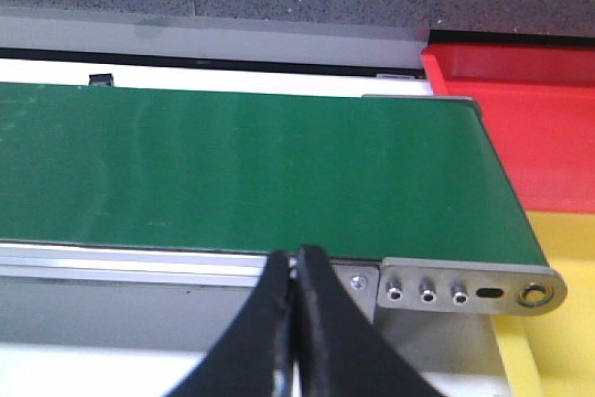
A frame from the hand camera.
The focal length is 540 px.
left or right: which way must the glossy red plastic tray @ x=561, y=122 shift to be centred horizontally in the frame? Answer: left
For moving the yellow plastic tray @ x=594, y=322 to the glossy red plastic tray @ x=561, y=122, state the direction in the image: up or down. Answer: up
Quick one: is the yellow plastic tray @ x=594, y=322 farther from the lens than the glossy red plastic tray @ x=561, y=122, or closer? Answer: closer
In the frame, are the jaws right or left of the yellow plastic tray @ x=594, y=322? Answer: left
